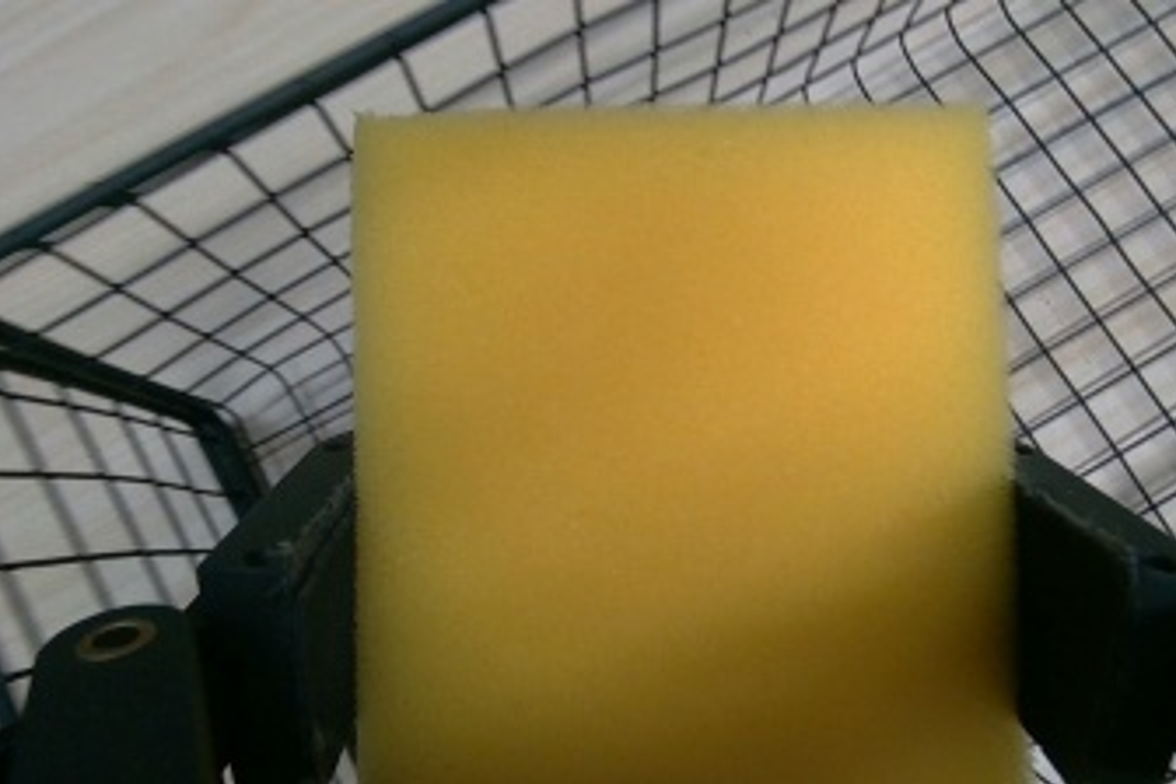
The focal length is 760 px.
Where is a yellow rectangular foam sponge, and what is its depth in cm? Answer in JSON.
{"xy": [684, 428], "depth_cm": 7.5}
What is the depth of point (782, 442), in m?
0.076
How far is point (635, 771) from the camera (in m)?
0.074
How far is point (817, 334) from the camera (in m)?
0.076
